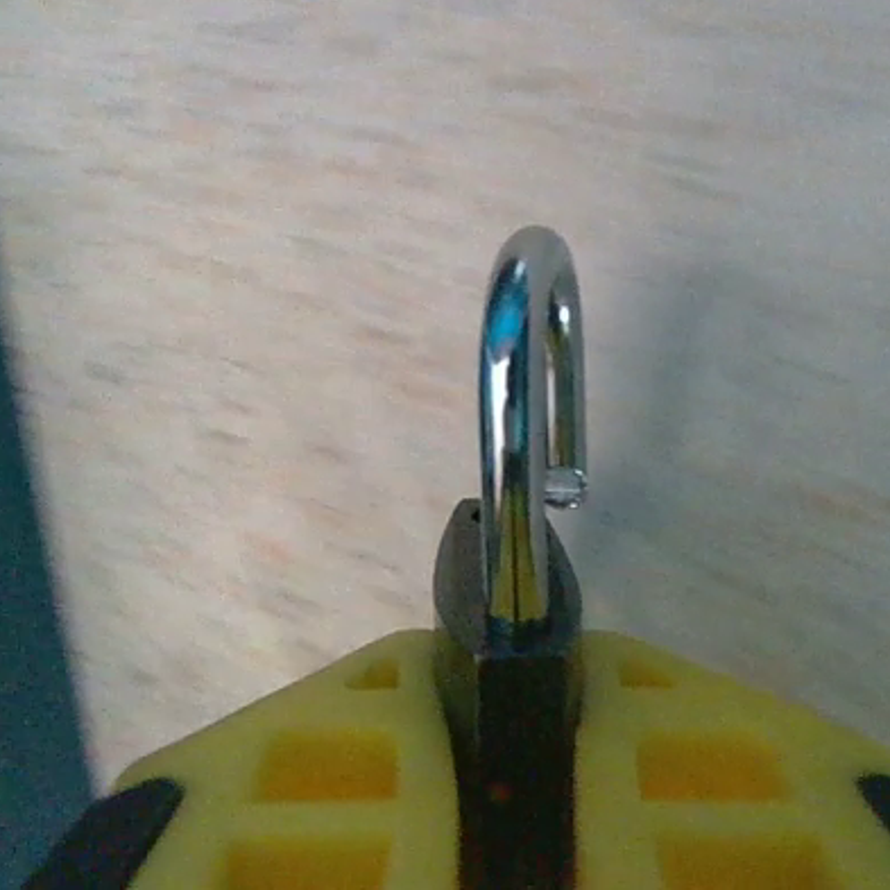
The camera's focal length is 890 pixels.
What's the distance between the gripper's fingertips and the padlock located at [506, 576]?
approx 2.6 cm
